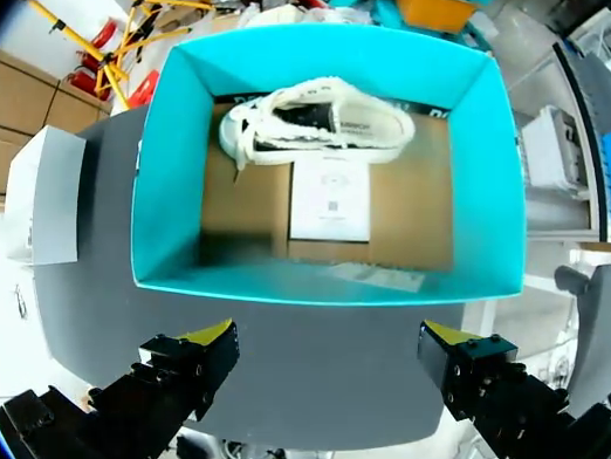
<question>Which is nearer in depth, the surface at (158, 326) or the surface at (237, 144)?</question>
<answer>surface at (237, 144)</answer>
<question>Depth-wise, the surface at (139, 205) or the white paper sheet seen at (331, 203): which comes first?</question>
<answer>surface at (139, 205)</answer>
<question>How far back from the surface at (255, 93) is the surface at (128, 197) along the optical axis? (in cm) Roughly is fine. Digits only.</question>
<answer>5</answer>
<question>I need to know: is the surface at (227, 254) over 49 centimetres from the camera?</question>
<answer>Nope.</answer>
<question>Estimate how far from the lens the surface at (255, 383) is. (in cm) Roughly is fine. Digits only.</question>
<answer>35</answer>
